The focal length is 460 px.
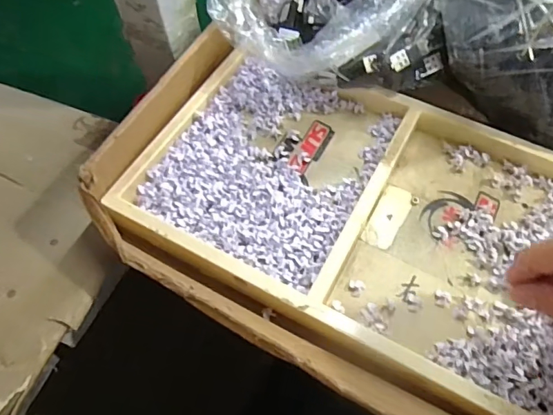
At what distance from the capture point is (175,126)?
0.356 metres

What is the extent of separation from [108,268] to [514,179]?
0.306 meters

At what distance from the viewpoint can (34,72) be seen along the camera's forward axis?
1.562 ft

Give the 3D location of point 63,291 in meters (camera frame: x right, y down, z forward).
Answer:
(-0.147, 0.058, 0.326)

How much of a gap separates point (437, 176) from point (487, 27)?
0.110 meters

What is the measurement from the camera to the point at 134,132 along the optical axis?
1.066 feet

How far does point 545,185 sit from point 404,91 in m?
0.129

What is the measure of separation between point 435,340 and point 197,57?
0.883ft

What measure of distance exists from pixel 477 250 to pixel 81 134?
32.9cm

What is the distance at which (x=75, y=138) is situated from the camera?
39.4cm

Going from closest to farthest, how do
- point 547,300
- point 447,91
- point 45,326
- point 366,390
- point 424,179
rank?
point 547,300
point 366,390
point 45,326
point 424,179
point 447,91

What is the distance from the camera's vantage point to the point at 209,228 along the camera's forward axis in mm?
319

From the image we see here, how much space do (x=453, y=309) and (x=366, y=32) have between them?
0.211m

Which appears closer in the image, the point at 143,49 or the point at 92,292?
the point at 92,292

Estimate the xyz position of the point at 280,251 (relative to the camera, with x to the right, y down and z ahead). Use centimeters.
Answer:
(0.4, 3.0, 31.4)

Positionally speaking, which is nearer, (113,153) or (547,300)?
(547,300)

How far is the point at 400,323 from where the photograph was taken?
292mm

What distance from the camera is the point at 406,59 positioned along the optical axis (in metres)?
0.345

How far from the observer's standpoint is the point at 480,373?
273mm

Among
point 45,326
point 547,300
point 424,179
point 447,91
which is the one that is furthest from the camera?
point 447,91

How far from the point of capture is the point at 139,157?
338mm

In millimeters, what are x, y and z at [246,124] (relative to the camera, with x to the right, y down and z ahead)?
(-23, -68, 373)

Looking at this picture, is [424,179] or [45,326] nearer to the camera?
[45,326]
